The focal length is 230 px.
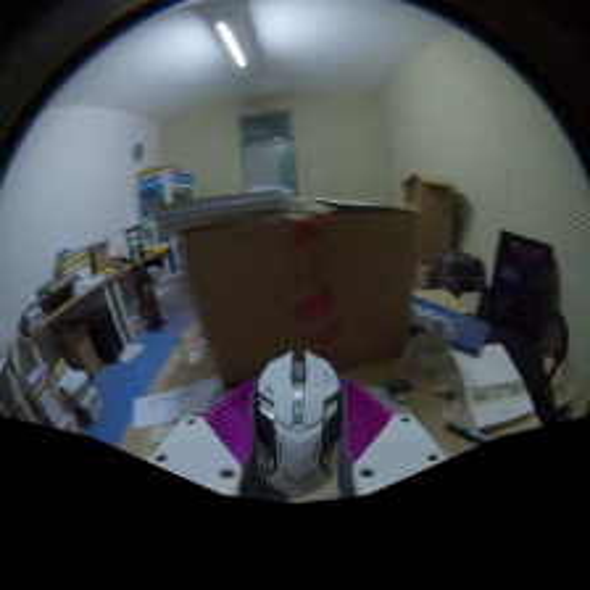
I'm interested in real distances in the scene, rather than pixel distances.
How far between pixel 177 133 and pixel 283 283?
171.94 inches

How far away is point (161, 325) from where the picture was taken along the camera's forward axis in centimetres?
220.8

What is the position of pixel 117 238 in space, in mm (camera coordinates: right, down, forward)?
(-2321, -730, 2250)

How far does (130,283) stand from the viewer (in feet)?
7.665

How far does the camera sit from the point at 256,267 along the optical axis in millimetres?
351

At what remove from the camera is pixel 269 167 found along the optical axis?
322.8cm

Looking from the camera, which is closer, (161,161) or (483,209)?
(483,209)

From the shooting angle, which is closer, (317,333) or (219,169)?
(317,333)

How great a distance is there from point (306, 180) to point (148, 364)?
324.9 centimetres

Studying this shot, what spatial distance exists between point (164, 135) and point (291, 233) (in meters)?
4.511

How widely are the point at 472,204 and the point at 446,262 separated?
0.697m

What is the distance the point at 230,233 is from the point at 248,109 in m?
3.934

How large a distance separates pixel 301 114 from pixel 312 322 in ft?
12.578

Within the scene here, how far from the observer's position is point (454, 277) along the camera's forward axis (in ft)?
4.737

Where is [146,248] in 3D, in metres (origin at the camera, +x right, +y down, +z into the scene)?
(-1.967, -0.601, 2.533)

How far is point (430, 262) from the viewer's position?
185.9 centimetres

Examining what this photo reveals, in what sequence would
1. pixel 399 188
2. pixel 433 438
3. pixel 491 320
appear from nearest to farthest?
pixel 433 438 < pixel 491 320 < pixel 399 188

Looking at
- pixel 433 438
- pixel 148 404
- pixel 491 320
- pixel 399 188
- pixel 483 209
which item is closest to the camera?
pixel 433 438

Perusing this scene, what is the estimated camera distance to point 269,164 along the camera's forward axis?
126.43 inches

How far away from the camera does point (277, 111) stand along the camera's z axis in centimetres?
284.2

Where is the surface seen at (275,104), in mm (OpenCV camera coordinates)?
(-331, -3120, 2779)

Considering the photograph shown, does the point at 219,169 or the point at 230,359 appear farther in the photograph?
the point at 219,169

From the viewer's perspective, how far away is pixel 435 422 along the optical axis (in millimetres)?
287
